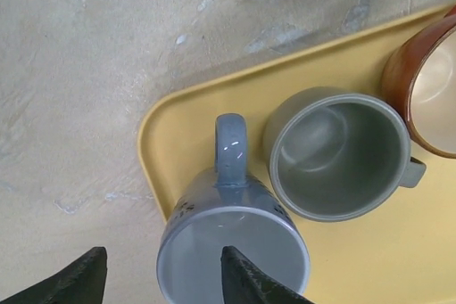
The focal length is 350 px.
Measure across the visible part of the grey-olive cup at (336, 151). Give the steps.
Actual size ≈ 6.5 cm
Opposite edges: (271, 178), (403, 125)
Size in pixels = √((403 - 271)² + (178 - 125)²) = 142 px
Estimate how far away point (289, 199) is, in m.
0.178
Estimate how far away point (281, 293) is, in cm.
9.3
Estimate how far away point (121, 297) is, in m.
0.285
